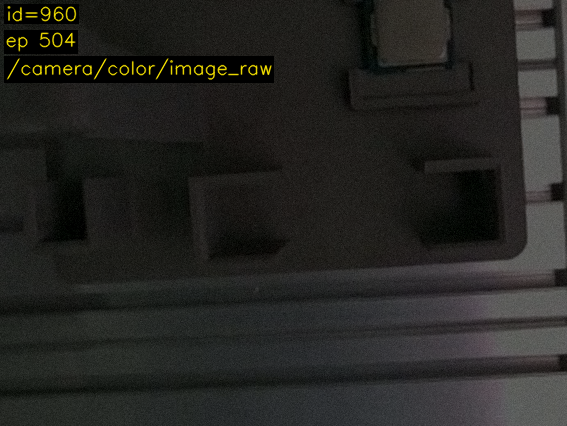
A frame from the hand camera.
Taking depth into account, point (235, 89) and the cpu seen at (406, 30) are 8.2 cm apart.
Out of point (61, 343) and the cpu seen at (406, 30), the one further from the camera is point (61, 343).
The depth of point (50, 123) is 16.5 cm.
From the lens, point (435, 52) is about 26.9 cm away.
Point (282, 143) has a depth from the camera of 29.5 cm.
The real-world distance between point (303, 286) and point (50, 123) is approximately 16.8 cm.
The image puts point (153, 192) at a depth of 30.7 cm.
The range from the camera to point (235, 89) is 29.7 cm.
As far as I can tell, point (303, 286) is 30.9 cm from the camera.
